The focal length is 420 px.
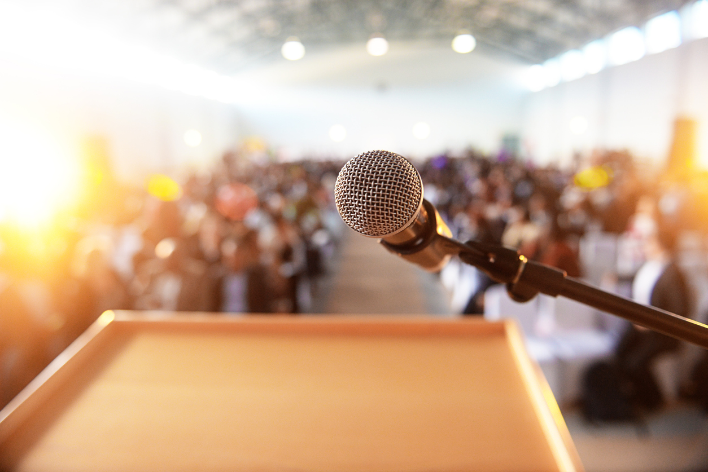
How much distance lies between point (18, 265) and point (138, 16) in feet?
32.1

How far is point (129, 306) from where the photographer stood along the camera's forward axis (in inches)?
139

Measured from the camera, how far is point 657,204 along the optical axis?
3.64m

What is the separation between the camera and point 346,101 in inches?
818

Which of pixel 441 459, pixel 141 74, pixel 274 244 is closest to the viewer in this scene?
pixel 441 459

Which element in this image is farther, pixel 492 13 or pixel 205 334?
pixel 492 13

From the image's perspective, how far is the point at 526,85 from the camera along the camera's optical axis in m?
20.3

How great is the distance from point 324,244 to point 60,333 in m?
3.82

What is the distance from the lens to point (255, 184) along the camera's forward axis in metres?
9.83

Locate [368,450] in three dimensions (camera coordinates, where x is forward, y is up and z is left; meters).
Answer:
(0.72, -0.36, -0.03)

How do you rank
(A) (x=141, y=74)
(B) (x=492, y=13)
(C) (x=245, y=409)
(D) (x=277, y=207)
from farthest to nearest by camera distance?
(B) (x=492, y=13), (A) (x=141, y=74), (D) (x=277, y=207), (C) (x=245, y=409)

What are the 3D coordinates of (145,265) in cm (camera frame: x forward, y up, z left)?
(401, -28, 198)

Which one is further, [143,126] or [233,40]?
[233,40]

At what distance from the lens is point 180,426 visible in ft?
2.57

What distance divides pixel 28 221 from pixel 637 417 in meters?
7.54

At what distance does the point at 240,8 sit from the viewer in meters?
13.4

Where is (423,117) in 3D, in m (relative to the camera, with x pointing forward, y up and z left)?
(20.59, 5.82, -3.38)

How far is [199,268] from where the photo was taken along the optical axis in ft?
10.8

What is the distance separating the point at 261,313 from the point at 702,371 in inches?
129

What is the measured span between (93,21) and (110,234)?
7085 millimetres

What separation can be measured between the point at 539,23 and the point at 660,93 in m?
6.23

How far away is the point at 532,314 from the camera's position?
10.6 ft

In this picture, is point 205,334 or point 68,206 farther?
point 68,206
